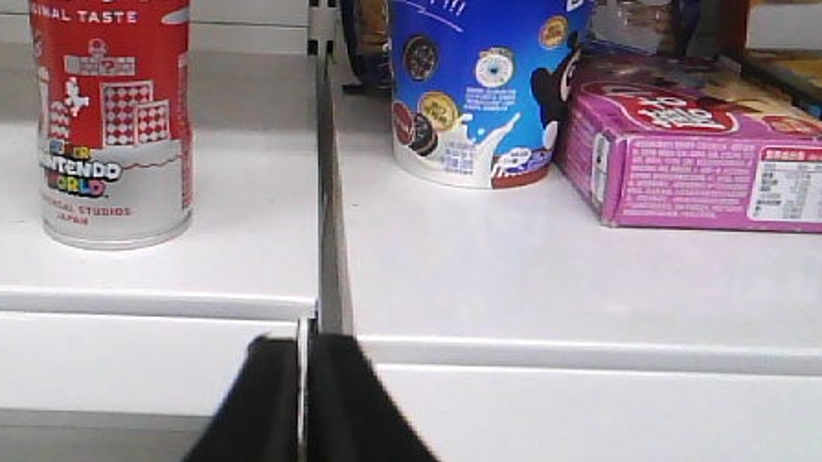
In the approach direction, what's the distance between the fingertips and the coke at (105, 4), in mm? 172 mm.
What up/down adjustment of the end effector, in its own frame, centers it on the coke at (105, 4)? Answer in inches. Up 0.8 in.
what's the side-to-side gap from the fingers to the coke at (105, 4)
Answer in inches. Left 2.2 in.
